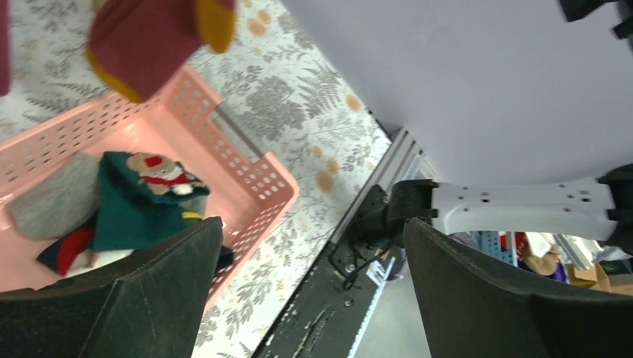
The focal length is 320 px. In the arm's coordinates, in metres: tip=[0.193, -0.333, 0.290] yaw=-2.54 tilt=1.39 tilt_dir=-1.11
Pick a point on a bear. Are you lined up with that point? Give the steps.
Bear: at (142, 201)
Going straight down, the gripper lands at: (162, 291)
Offset right in the picture ≈ -0.047 m
Offset up in the picture ≈ 0.077 m
Picture right, in the arm's axes = (cos(yaw), sin(yaw)) = (cos(-2.54), sin(-2.54)) = (-0.824, -0.566)
Picture up, in the arm's axes = (-sin(yaw), cos(yaw)) = (0.566, -0.824)
Move = offset right × picture right + offset up × picture up = -0.047 × (-0.824, -0.566) + 0.077 × (0.566, -0.824) = (0.082, -0.037) m
Target = tip + move = (0.193, -0.333) + (0.082, -0.037) = (0.275, -0.370) m
Distance to move = √(0.082² + (-0.037)²) = 0.090 m
Lined up (within 0.02 m)? 0.090 ≥ 0.02, so no
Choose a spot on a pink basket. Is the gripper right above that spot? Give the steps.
Pink basket: at (246, 164)
Going straight down, the gripper lands at: (162, 291)
Offset right in the picture ≈ 0.059 m
Offset up in the picture ≈ 0.157 m
Picture right, in the arm's axes = (cos(yaw), sin(yaw)) = (cos(-2.54), sin(-2.54)) = (-0.824, -0.566)
Picture up, in the arm's axes = (-sin(yaw), cos(yaw)) = (0.566, -0.824)
Move = offset right × picture right + offset up × picture up = 0.059 × (-0.824, -0.566) + 0.157 × (0.566, -0.824) = (0.040, -0.163) m
Target = tip + move = (0.193, -0.333) + (0.040, -0.163) = (0.233, -0.496) m
Distance to move = √(0.040² + (-0.163)²) = 0.168 m
Lined up (within 0.02 m)? 0.168 ≥ 0.02, so no
